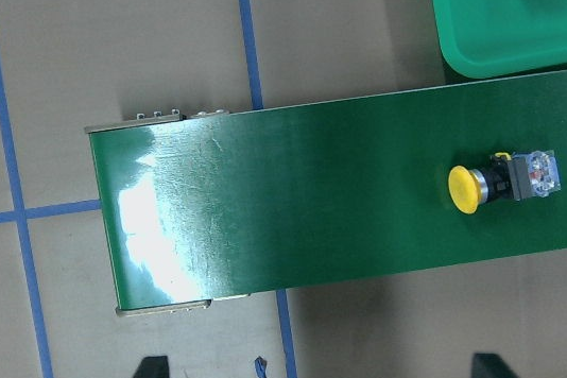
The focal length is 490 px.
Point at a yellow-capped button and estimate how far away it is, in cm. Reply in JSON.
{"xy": [464, 186], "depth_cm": 38.6}
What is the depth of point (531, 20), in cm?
46.5
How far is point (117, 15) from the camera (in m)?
0.458
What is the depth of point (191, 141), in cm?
39.5
